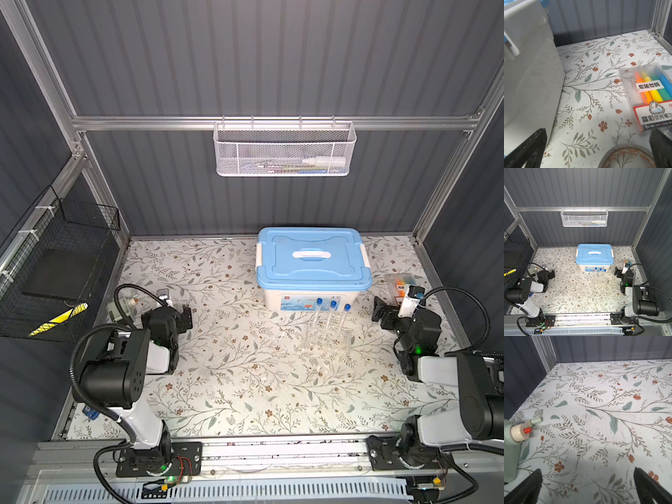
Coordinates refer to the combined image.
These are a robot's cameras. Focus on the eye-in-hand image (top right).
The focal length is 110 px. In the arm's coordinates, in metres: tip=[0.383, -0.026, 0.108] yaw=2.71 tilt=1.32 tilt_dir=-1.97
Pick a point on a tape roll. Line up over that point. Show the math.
Tape roll: at (626, 159)
Going straight down, the gripper lands at: (604, 157)
Error right in the image ≈ 0.031 m
Error up in the image ≈ 0.002 m
Image right, in the arm's axes = (cos(yaw), sin(yaw)) = (cos(2.71), sin(2.71)) = (-0.908, 0.418)
Image up, in the arm's axes = (-sin(yaw), cos(yaw)) = (-0.418, -0.908)
Move = error right * image right + error up * image up = 0.031 * (-0.908, 0.418) + 0.002 * (-0.418, -0.908) = (-0.029, 0.011) m
Target = tip + move = (0.383, -0.026) + (-0.029, 0.011) = (0.354, -0.015) m
Distance to move = sqrt((-0.029)^2 + 0.011^2) = 0.031 m
Lined up to begin with (within 0.02 m)? 0.031 >= 0.02, so no
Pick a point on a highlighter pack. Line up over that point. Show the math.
Highlighter pack: at (661, 94)
Going straight down, the gripper lands at: (604, 157)
Error right in the image ≈ 0.111 m
Error up in the image ≈ 0.086 m
Image right, in the arm's axes = (cos(yaw), sin(yaw)) = (cos(2.71), sin(2.71)) = (-0.908, 0.418)
Image up, in the arm's axes = (-sin(yaw), cos(yaw)) = (-0.418, -0.908)
Move = error right * image right + error up * image up = 0.111 * (-0.908, 0.418) + 0.086 * (-0.418, -0.908) = (-0.137, -0.032) m
Target = tip + move = (0.383, -0.026) + (-0.137, -0.032) = (0.246, -0.058) m
Distance to move = sqrt((-0.137)^2 + (-0.032)^2) = 0.141 m
Lined up to begin with (within 0.02 m)? 0.141 >= 0.02, so no
